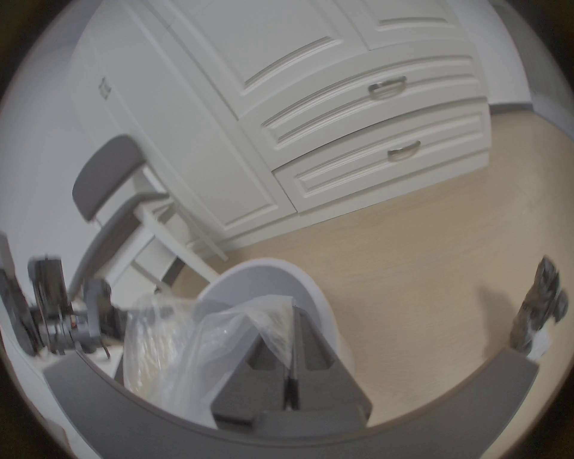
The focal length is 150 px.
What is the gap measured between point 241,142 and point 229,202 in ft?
0.791

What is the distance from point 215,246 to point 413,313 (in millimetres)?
762

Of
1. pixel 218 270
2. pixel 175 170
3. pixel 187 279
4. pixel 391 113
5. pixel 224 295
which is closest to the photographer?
pixel 224 295

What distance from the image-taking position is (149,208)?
0.897 ft

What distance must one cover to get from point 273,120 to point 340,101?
182 mm

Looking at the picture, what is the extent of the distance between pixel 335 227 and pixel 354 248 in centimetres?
12.5

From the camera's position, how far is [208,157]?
1.516ft

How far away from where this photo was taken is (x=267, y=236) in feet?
2.267

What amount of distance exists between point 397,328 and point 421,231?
0.852ft

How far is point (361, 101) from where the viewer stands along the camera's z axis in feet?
0.960

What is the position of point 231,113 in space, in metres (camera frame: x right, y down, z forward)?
(-0.158, -0.333, 0.362)

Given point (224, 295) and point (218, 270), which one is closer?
point (224, 295)

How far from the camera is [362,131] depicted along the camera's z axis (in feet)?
1.140

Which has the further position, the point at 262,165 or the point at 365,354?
the point at 262,165

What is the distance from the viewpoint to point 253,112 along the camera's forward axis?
35.2 centimetres

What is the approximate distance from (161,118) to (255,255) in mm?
650

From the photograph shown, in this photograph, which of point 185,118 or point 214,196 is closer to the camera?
point 185,118

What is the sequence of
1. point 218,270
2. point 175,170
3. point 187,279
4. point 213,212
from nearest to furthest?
1. point 175,170
2. point 213,212
3. point 218,270
4. point 187,279

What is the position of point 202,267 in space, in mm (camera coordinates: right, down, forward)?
(-204, 90, 344)

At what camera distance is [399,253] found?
0.335m

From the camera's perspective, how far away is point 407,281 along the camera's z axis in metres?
0.277

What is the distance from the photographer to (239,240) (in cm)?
73.9

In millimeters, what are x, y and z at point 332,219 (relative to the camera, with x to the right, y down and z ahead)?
(173, -41, 572)
